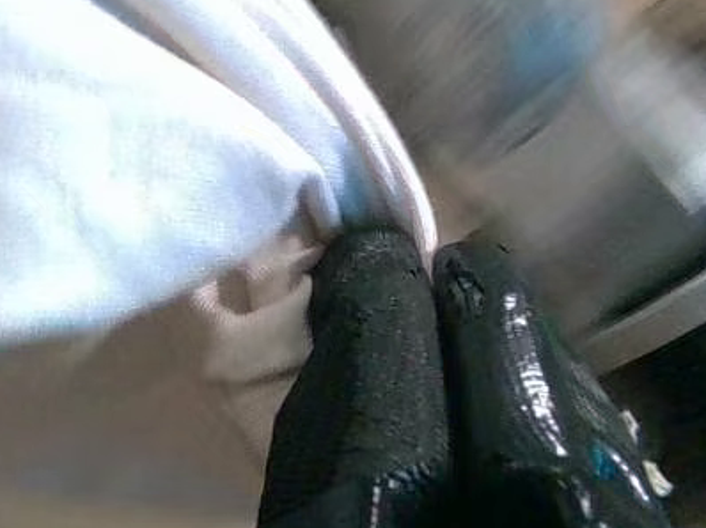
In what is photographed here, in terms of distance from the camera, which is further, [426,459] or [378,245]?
[378,245]

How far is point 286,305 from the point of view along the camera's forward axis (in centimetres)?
8.7

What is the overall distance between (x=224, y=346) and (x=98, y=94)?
33 millimetres

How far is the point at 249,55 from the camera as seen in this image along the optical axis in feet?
0.257

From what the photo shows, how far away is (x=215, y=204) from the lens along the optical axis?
0.082 m

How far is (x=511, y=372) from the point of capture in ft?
0.213

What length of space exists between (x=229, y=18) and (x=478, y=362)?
0.045m

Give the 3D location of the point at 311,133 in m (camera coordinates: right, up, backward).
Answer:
(-0.005, 0.015, -0.084)

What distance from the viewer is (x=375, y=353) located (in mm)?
67

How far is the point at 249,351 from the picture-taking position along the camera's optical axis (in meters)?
0.088

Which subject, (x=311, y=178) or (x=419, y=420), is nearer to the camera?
(x=419, y=420)

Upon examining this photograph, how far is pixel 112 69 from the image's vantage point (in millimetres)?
73

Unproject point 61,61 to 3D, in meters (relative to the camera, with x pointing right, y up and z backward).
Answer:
(-0.029, 0.020, -0.071)

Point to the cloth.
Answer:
(57,123)

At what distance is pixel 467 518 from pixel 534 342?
0.66 inches

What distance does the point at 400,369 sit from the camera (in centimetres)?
6.6
